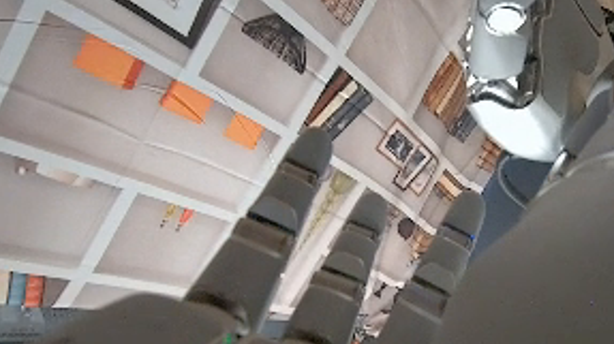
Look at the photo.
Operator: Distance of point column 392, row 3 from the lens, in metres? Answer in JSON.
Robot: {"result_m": 0.805}
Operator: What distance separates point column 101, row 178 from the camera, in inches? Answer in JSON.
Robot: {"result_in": 28.1}
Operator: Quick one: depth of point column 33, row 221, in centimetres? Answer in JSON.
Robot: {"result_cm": 70.1}
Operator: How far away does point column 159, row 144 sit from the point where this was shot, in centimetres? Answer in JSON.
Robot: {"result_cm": 73.1}
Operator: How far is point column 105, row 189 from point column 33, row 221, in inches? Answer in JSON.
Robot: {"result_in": 3.5}
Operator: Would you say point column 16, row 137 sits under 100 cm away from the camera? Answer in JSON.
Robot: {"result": true}
